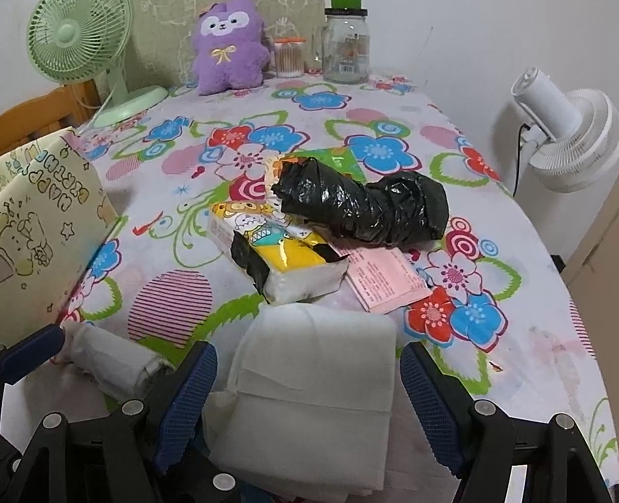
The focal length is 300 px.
[request] Does the spot at <381, 257> fall at a range of less than 9.3 cm from the camera?
[reply] no
[request] What's the camera's distance to the spot at <400, 128>, in centimetres?
[reply] 32.6 cm
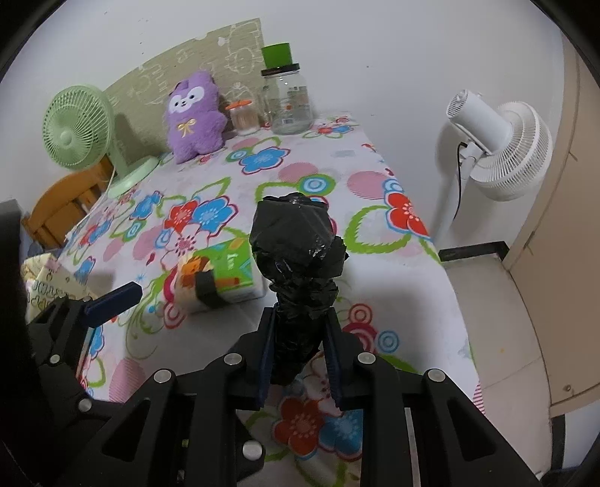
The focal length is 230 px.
[request] Does the spot at <314, 222> fall at a range of less than 20 cm from the camera?
[reply] yes
[request] What's the camera's distance to the spot at <411, 116>, in centimetres?
[reply] 47.4 cm
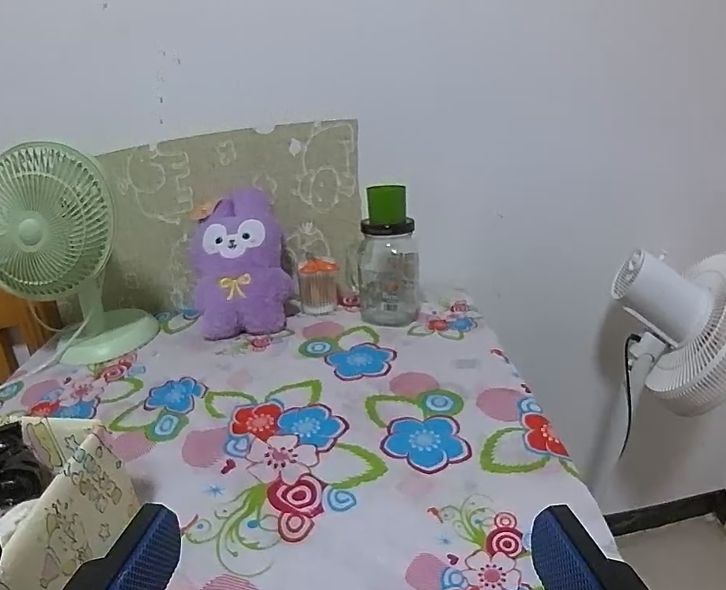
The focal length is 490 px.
[request] Does the spot at <587, 520> fall at a range of less than 70 cm from the camera?
[reply] yes
[request] What's the camera's distance to the spot at <152, 76>, in centimetres?
[reply] 66.4 cm
